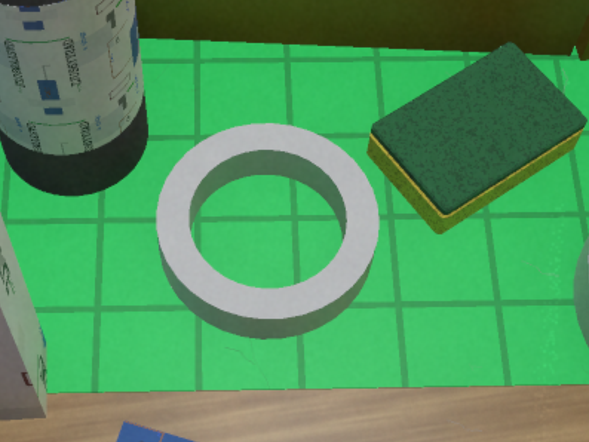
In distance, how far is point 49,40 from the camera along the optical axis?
486 mm

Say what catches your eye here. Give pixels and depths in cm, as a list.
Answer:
- sponge (475,137): 59.4 cm

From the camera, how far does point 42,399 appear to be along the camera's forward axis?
20.84 inches

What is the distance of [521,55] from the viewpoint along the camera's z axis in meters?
0.62

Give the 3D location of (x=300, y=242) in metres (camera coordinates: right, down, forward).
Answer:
(0.003, 0.011, 0.591)

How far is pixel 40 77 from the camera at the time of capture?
0.51m

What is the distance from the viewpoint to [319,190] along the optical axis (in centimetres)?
60.2

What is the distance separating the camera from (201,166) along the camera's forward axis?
581mm

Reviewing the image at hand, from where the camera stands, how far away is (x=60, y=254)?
0.58m

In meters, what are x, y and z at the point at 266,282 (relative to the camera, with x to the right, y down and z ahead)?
(-0.014, 0.030, 0.580)

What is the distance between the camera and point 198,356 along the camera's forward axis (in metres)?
0.56
